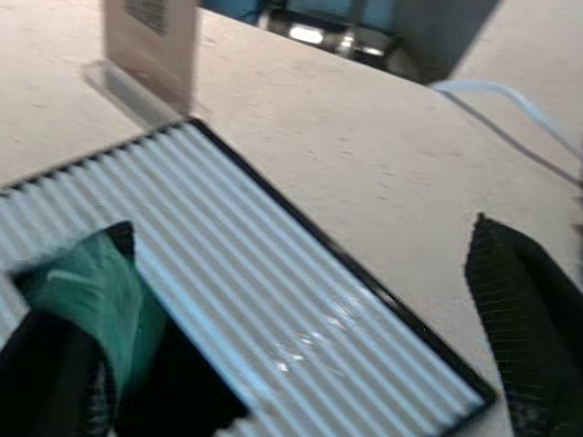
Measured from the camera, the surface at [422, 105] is 0.536 meters away.
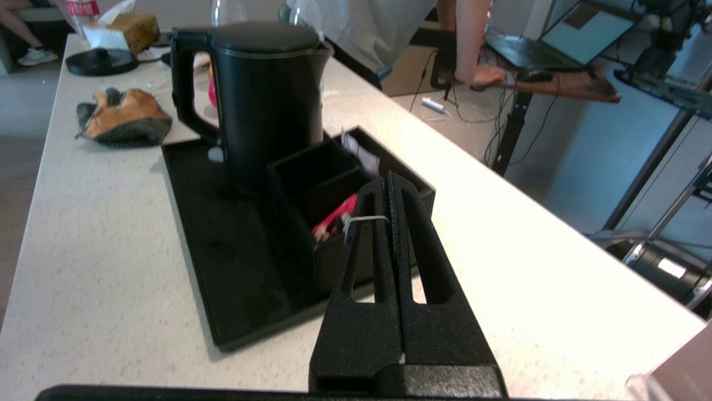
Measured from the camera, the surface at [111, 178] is 0.495 meters away.
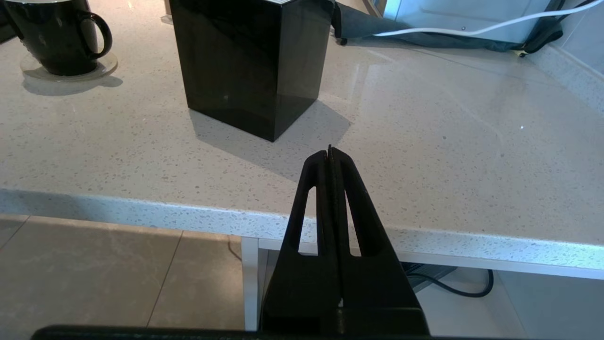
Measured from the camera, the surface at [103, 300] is 1.009 meters away.
